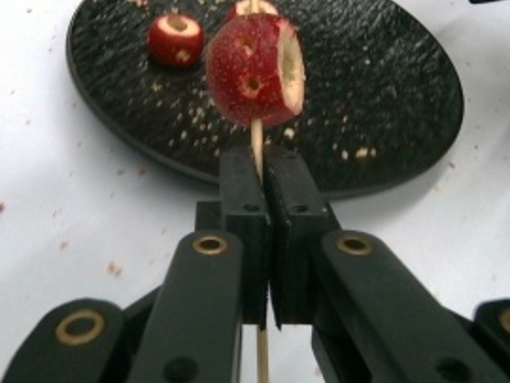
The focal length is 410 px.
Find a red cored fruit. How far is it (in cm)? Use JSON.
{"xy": [255, 65], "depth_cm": 8.2}
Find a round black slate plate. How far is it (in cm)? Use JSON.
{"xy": [374, 129], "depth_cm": 19.7}
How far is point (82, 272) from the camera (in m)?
0.15
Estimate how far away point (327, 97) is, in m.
0.22
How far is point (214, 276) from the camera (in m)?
0.06
